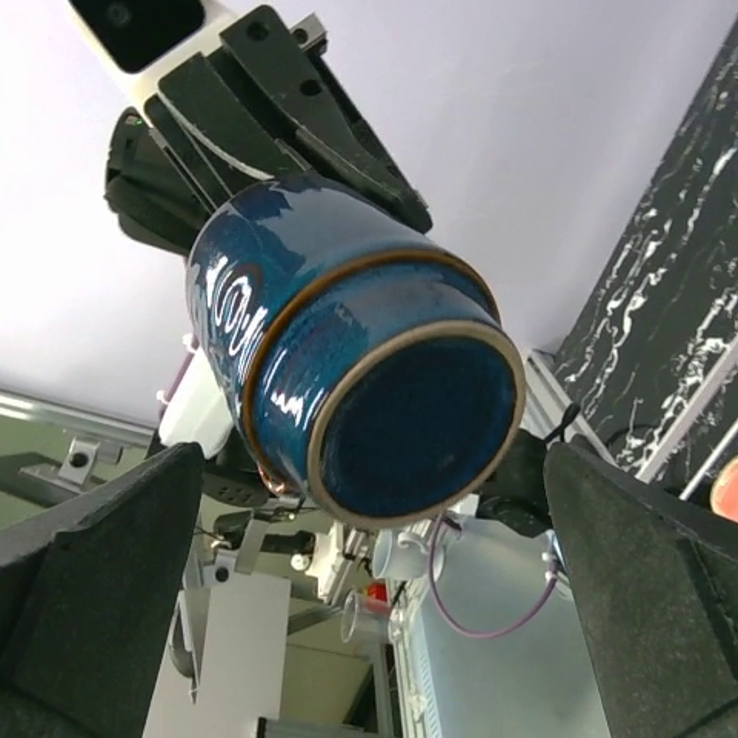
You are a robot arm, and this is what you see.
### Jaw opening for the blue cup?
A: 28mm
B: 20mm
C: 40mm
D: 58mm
D

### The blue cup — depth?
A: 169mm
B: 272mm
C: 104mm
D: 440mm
C

